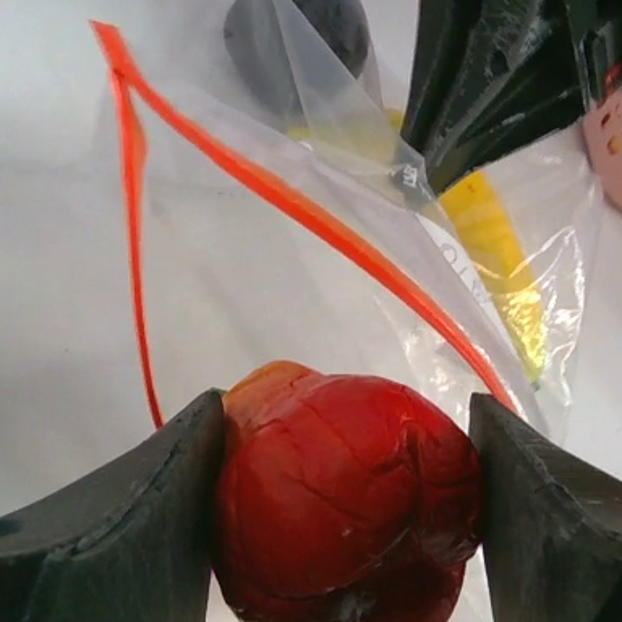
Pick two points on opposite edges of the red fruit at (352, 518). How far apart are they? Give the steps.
Physical span ≈ 5.1 cm
Opposite edges: (216, 505), (479, 531)
Span in the image = √((479 − 216)² + (531 − 505)²) = 264 px
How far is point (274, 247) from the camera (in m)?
0.268
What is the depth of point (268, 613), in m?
0.111
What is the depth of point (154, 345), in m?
0.220
